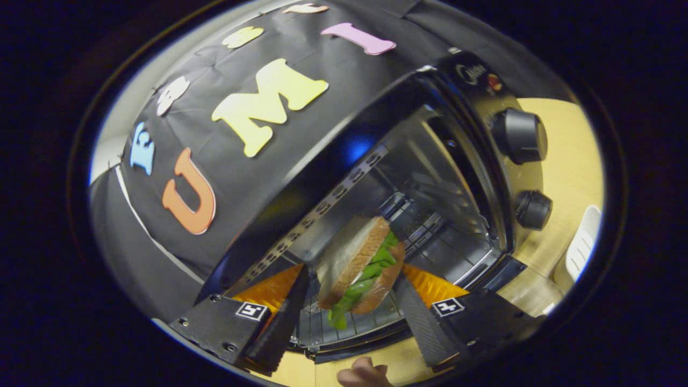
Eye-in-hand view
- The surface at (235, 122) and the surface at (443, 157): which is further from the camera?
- the surface at (235, 122)
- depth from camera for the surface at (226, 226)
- 46.4 cm
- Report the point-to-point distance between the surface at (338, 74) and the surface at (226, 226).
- 65.8 cm
